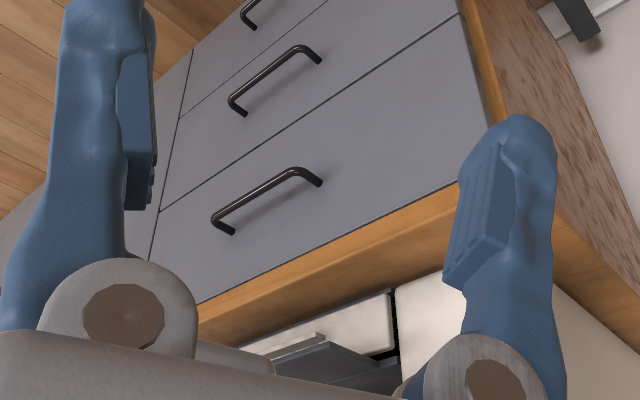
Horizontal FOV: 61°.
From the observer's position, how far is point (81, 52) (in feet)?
0.30

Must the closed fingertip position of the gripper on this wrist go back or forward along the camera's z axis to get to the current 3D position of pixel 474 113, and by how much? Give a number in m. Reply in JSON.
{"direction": "forward", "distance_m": 0.343}

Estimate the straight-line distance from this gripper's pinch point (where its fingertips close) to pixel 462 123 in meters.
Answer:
0.37

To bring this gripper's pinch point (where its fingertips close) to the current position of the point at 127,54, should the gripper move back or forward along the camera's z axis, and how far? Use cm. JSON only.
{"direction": "back", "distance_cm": 2.5}

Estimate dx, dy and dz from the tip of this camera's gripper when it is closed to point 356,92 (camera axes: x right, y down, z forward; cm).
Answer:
(4.0, -9.6, 48.0)

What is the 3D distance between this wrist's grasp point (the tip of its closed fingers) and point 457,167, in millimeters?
348

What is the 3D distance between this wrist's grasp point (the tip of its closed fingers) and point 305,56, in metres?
0.62

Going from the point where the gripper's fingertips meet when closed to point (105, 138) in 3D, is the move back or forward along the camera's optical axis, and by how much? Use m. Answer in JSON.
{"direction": "back", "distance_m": 0.039}

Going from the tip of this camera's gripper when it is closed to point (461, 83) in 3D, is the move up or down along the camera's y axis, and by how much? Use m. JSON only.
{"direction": "up", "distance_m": 0.082}

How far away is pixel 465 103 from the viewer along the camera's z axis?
47.7 cm

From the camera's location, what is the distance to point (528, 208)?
106mm

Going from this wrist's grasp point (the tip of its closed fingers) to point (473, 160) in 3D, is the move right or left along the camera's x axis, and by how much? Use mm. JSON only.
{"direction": "right", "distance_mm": 34}

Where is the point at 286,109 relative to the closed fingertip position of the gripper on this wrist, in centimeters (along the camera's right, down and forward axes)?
(-4.4, -9.2, 57.1)

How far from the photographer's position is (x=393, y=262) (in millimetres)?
493

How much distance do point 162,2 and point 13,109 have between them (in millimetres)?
547

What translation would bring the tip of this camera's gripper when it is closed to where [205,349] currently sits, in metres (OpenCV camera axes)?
(-0.059, 0.099, 0.152)

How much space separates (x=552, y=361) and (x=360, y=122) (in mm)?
499

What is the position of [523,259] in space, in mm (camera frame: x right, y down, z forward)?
(36, 10, 95)

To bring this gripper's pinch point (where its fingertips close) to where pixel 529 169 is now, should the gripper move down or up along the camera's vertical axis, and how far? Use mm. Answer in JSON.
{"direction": "down", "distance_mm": 17}

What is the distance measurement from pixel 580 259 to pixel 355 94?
283mm
